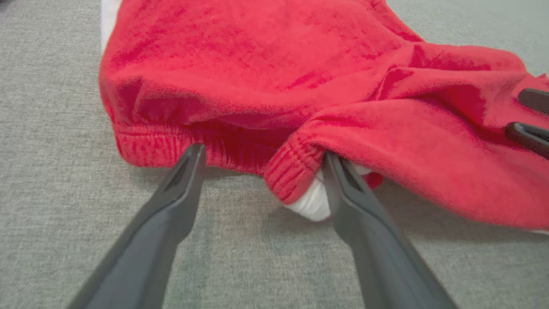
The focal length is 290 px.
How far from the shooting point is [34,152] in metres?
0.13

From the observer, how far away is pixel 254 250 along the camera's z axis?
12.6 cm

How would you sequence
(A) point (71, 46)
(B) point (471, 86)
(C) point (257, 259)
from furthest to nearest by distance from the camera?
(A) point (71, 46)
(B) point (471, 86)
(C) point (257, 259)

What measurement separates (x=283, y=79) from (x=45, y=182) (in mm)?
117

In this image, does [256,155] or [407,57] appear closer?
[256,155]

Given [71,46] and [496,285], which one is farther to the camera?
[71,46]

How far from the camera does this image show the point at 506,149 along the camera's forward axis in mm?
166

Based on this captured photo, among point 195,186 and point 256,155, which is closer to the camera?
point 195,186

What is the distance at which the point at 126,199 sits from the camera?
0.12 m

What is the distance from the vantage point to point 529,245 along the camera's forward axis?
0.519 feet

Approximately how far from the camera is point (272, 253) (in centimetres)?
12.8

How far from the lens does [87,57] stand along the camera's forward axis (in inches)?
6.60

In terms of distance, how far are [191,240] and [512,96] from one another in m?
0.21

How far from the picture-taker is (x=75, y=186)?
0.12 metres

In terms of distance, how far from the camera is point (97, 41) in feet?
0.58

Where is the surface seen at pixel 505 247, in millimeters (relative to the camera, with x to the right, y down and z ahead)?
(119, 48, 154)

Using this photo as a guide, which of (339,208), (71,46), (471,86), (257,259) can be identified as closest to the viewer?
(339,208)

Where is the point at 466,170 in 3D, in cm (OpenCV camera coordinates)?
(8.5, 0.7, 13.2)

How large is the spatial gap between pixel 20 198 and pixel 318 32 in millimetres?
163

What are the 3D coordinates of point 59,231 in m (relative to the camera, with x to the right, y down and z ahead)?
(-0.088, 0.032, 0.112)

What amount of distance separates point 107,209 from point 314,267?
0.305 feet

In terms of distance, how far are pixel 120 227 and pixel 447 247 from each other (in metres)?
0.15
